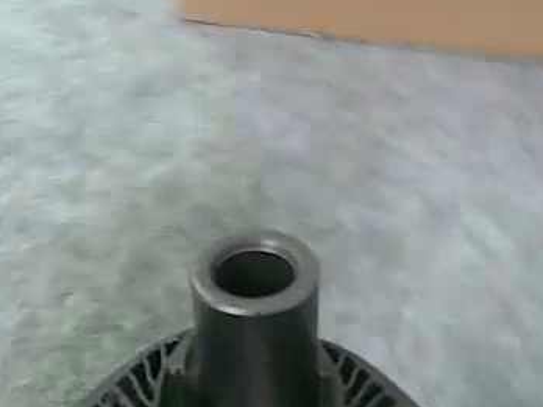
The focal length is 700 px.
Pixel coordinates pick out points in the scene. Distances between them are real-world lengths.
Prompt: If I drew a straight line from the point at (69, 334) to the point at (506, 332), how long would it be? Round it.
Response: roughly 6 inches

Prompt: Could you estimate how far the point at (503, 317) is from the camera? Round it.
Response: roughly 10 inches

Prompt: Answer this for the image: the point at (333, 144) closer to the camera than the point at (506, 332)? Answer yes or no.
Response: no

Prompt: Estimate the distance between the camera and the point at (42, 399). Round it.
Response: roughly 10 inches

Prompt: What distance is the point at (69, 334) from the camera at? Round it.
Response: roughly 10 inches

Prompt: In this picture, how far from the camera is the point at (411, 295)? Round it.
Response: roughly 10 inches

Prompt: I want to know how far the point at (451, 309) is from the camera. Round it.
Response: roughly 10 inches

